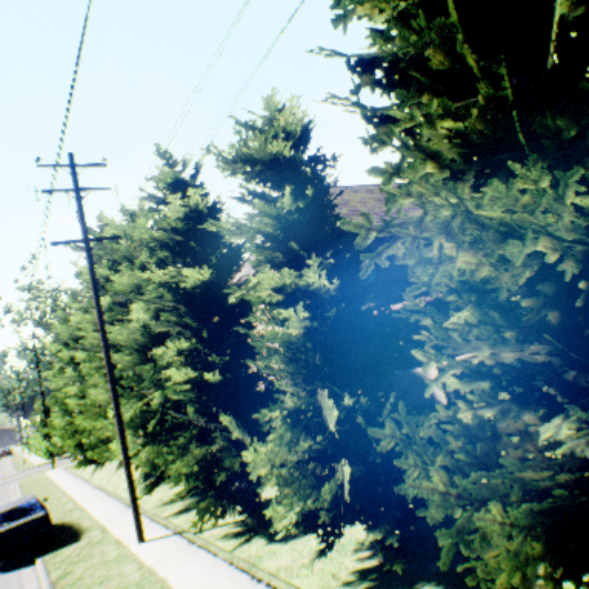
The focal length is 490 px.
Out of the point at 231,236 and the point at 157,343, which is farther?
the point at 157,343

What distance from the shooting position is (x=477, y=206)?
4.24m

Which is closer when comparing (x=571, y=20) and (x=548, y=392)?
(x=571, y=20)

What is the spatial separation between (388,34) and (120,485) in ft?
80.8

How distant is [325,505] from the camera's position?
8.11 meters

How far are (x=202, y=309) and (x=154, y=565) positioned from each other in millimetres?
6289

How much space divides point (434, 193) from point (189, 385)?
1042 cm

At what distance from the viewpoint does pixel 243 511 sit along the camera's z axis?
1317 cm

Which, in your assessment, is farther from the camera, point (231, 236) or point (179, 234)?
point (179, 234)

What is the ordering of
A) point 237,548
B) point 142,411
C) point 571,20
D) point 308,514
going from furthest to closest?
point 142,411 → point 237,548 → point 308,514 → point 571,20

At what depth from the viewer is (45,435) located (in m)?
54.0

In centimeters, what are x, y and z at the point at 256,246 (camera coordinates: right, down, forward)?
(-76, -98, 972)

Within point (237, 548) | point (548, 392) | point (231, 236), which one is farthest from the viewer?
point (237, 548)

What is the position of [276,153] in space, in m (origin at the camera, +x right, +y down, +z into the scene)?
(-0.36, -2.74, 9.26)

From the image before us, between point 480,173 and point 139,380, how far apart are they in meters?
16.3

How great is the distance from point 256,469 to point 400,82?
669cm

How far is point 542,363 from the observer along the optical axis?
515 centimetres

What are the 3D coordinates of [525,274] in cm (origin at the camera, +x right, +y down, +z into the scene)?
(207, -19, 433)

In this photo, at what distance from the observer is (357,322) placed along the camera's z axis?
8.66 meters

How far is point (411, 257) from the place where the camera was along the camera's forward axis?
5.05m

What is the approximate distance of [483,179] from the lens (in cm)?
544

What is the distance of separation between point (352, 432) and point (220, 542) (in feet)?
21.3

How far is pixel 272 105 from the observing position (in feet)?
32.3
